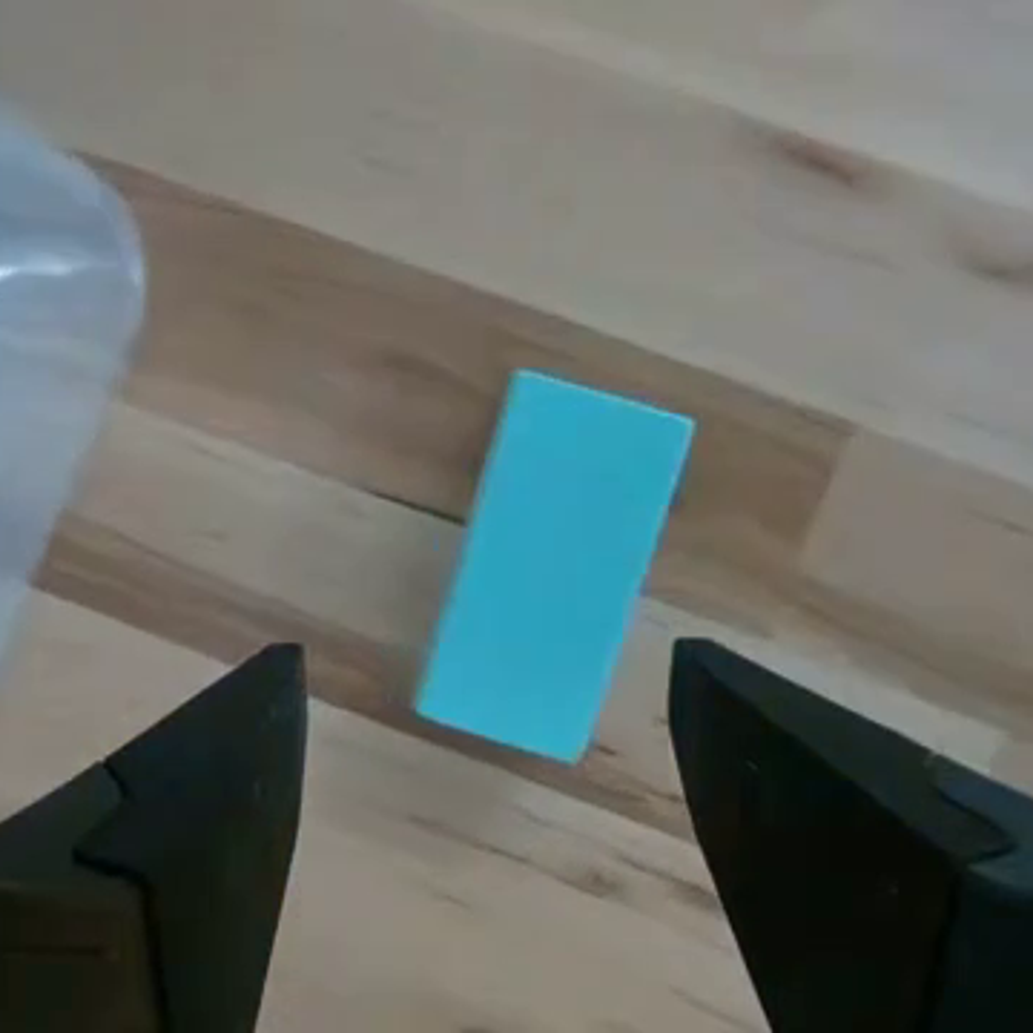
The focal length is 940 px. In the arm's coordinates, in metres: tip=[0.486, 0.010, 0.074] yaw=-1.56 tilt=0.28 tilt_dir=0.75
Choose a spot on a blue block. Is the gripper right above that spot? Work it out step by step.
Blue block: at (586, 457)
Spot straight below the gripper: (529, 589)
Gap right in the picture: about 0.008 m
Gap up in the picture: about 0.022 m
Picture right, in the arm's axes = (cos(yaw), sin(yaw)) = (cos(-1.56), sin(-1.56)) = (0.011, -1.000)
Picture up, in the arm's axes = (-sin(yaw), cos(yaw)) = (1.000, 0.011)
Move = gap right * picture right + gap up * picture up = 0.008 * (0.011, -1.000) + 0.022 * (1.000, 0.011) = (0.022, -0.008) m
Goal = tip + move = (0.486, 0.010) + (0.022, -0.008) = (0.508, 0.002) m
Distance to move = sqrt(0.022^2 + (-0.008)^2) = 0.023 m
Lined up (within 0.02 m)? 0.023 >= 0.02, so no
